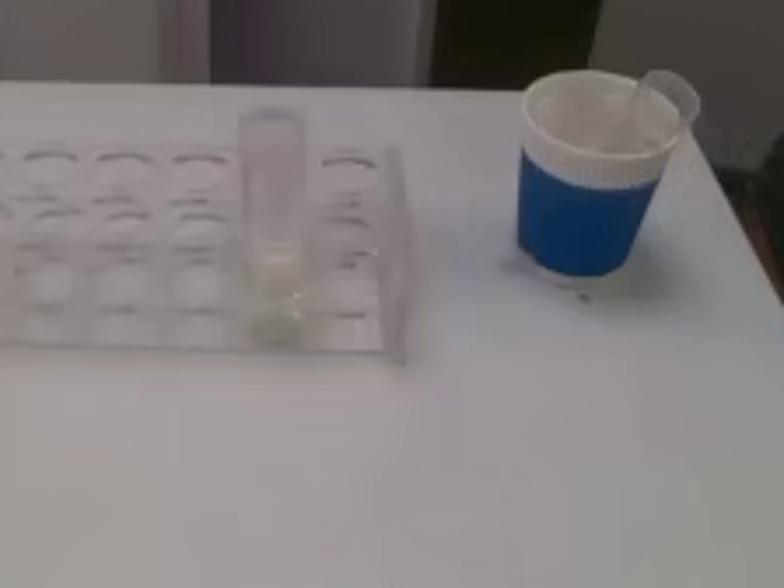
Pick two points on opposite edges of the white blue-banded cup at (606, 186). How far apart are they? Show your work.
True span ≈ 10.1 cm
Edges: (603, 275), (611, 76)
Span in pixels = √((611 − 603)² + (275 − 76)²) = 199 px
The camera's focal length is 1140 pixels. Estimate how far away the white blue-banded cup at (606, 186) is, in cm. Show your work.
Depth = focal length × true span / span in pixels = 1140 × 10.1 / 199 = 57.9 cm
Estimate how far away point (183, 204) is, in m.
0.543
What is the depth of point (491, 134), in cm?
69.4
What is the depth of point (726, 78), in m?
1.671
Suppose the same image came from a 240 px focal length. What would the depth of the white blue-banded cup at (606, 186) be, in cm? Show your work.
Depth = focal length × true span / span in pixels = 240 × 10.1 / 199 = 12.2 cm
